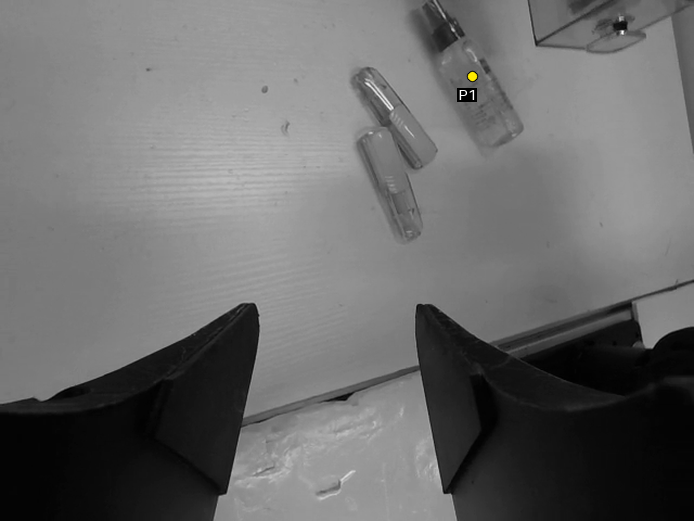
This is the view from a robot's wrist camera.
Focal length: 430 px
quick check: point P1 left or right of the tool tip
Right.
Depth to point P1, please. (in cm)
Approximately 33.8 centimeters.
